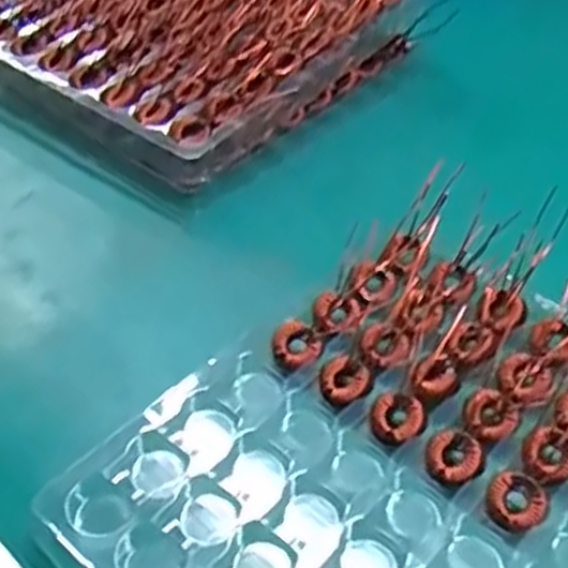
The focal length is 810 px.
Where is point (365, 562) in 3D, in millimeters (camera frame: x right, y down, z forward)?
(37, 125, 370)

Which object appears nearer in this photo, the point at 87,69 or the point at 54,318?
the point at 54,318

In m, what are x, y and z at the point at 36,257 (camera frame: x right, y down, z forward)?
(-0.157, -0.017, 0.512)

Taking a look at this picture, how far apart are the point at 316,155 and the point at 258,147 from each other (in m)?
0.045

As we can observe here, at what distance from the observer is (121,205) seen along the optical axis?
555 millimetres

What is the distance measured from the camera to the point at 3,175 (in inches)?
22.51

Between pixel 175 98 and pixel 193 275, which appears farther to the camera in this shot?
pixel 175 98

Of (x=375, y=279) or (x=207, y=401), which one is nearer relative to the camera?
(x=207, y=401)

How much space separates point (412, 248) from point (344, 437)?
0.464ft

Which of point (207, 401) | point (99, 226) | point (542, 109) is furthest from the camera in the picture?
point (542, 109)

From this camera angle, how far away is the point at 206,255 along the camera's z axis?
521 mm

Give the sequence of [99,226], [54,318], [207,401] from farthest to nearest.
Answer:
[99,226]
[54,318]
[207,401]

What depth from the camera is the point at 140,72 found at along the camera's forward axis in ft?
1.909

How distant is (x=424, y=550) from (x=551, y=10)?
47.7 cm

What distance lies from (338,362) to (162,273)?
13.6 cm

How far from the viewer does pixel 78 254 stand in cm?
52.0

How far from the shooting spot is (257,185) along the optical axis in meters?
0.561

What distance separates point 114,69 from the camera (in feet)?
1.929

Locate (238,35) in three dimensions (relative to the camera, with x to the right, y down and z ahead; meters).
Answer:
(-0.035, -0.188, 0.606)

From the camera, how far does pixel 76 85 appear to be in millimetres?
581

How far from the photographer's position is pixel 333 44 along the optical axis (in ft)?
1.996

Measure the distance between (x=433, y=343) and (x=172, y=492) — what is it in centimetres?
16.1

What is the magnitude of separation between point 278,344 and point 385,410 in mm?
70
